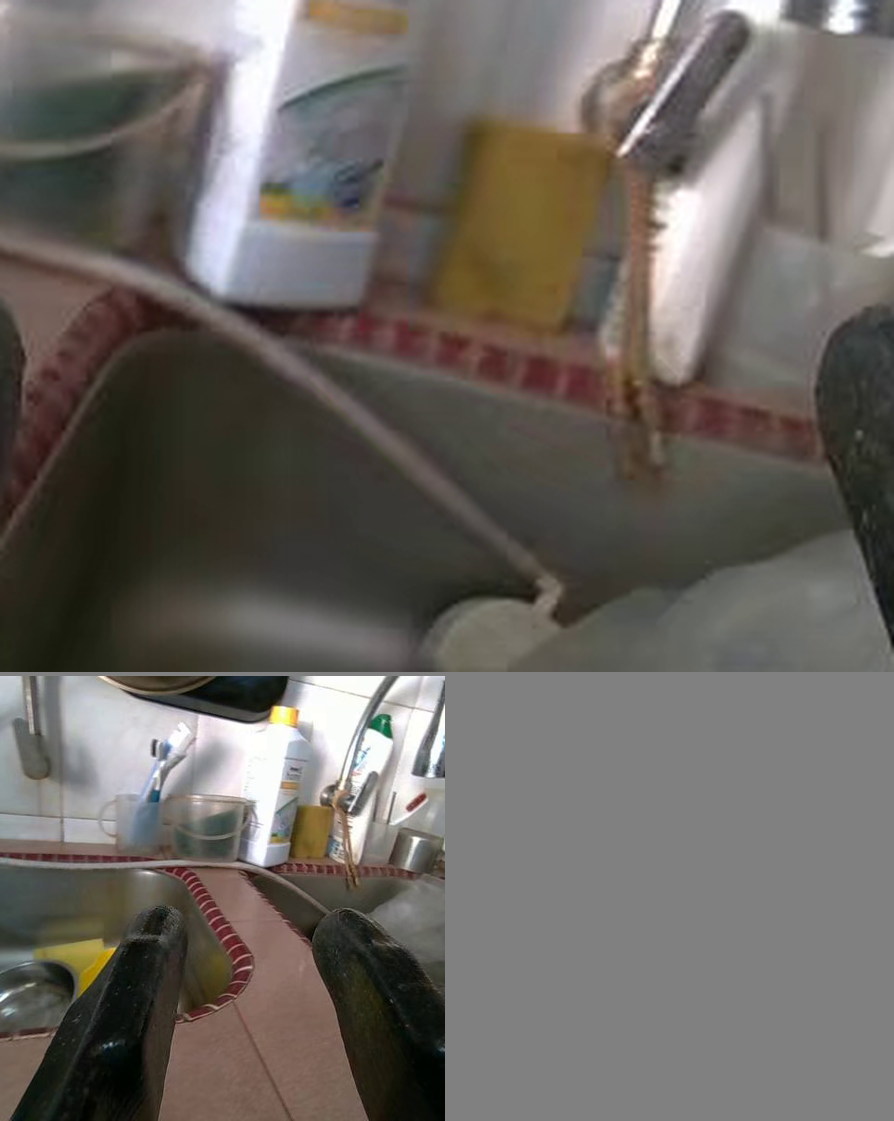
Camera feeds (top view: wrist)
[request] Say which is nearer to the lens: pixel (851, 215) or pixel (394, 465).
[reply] Pixel (394, 465).
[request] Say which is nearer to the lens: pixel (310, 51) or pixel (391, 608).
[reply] Pixel (310, 51).
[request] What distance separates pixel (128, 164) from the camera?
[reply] About 47.1 centimetres.
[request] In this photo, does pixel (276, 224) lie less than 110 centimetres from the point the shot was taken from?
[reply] Yep.
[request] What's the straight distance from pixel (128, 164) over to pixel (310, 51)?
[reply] About 8.4 centimetres.
